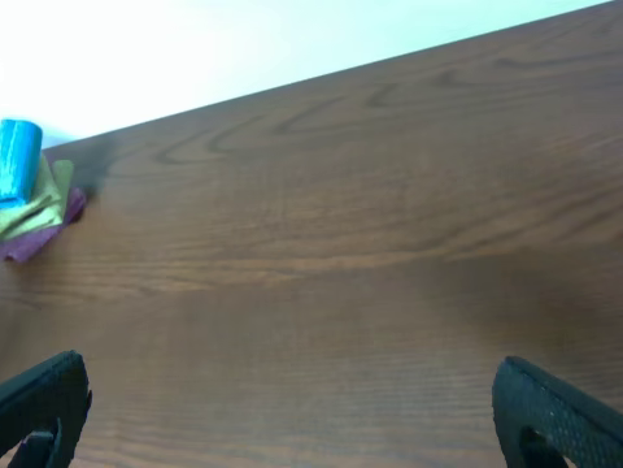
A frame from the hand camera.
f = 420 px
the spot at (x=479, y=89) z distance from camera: 20.7 inches
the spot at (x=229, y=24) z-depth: 23.9 inches
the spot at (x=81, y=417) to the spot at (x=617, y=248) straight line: 16.3 inches
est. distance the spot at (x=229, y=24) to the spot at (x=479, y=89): 14.2 inches
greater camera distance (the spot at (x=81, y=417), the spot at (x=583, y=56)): the spot at (x=583, y=56)
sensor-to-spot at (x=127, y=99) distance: 27.8 inches
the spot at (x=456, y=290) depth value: 15.2 inches
